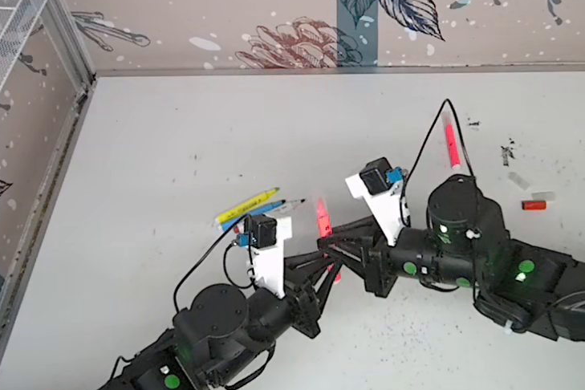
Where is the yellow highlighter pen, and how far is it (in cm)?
(259, 198), 102.4 cm
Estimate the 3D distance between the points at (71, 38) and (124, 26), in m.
0.119
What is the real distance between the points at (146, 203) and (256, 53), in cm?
39.9
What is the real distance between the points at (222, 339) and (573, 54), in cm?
99.5
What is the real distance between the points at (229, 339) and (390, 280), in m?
0.200
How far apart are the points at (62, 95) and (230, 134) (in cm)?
39.3
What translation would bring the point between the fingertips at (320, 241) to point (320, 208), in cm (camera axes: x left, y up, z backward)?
-0.1, 4.6, 2.5
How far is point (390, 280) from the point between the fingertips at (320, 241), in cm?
10.4
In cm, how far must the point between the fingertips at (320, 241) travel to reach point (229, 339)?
19.5
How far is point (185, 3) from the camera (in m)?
1.158
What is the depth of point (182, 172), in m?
1.076
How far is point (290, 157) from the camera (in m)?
1.093
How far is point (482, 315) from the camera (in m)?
0.589
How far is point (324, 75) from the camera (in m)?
1.283
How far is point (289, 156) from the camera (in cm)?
109.3
